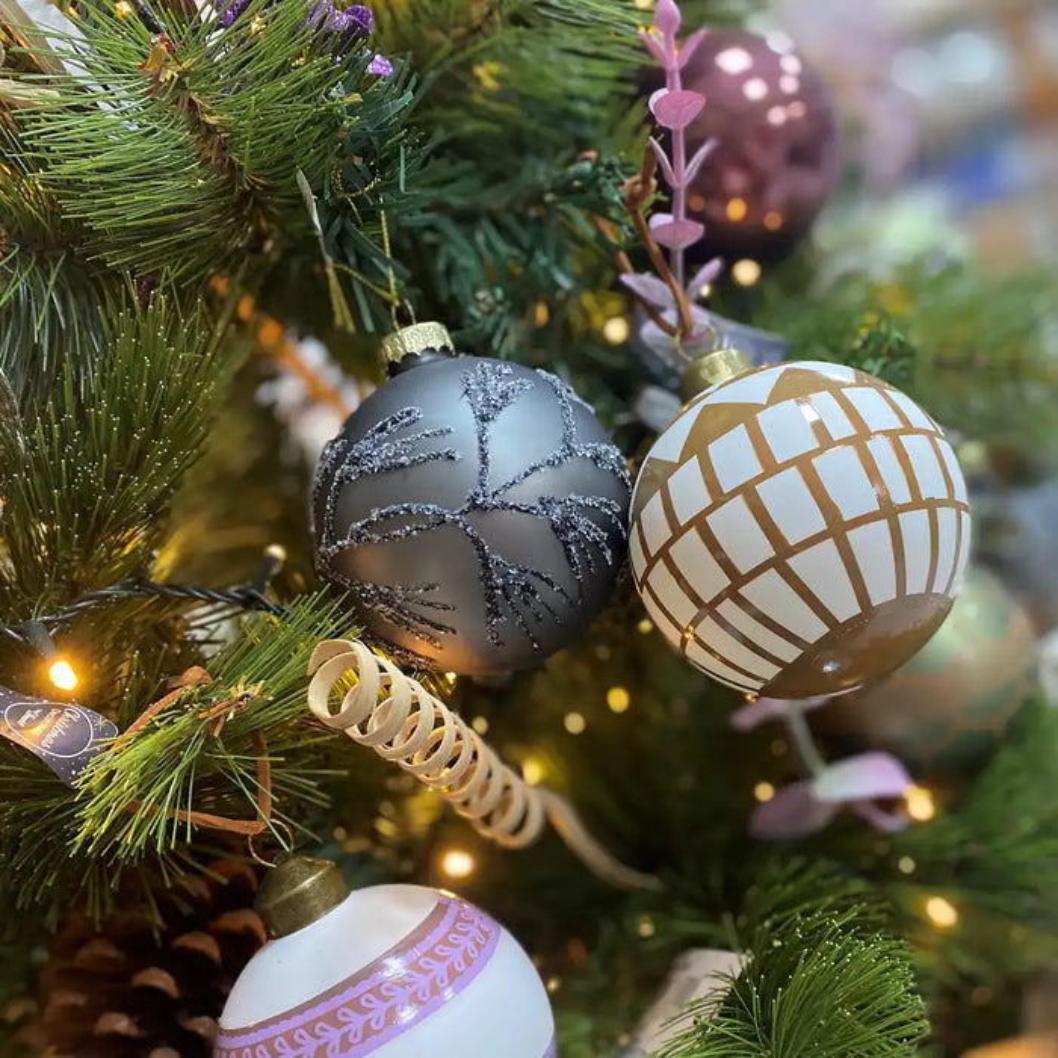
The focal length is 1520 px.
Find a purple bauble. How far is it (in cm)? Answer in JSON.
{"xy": [759, 145], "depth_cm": 47.5}
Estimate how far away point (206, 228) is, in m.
0.408
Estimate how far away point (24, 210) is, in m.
0.407
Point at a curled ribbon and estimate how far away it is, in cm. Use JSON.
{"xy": [448, 754], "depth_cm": 38.6}
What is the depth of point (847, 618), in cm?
37.5
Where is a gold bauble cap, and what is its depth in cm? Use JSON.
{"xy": [298, 894], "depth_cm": 38.5}
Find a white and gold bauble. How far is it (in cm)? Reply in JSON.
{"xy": [800, 529], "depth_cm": 36.7}
